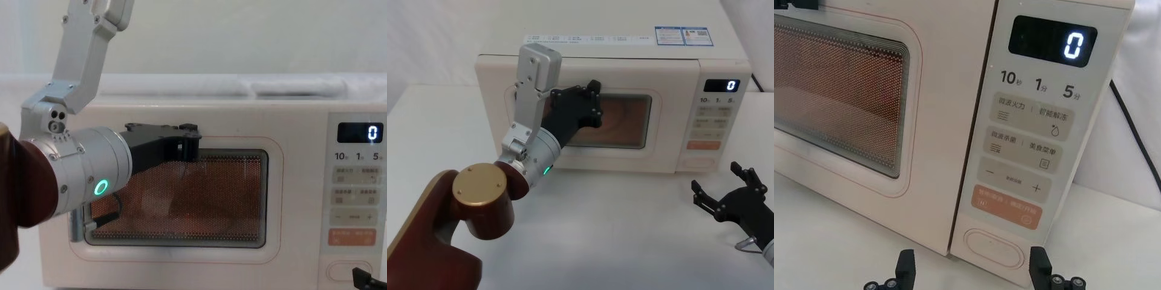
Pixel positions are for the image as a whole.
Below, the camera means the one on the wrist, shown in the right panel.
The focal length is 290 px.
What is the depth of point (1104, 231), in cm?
39.3
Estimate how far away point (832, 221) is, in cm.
32.2
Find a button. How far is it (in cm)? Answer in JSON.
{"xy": [995, 248], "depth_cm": 26.1}
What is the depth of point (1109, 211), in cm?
44.6
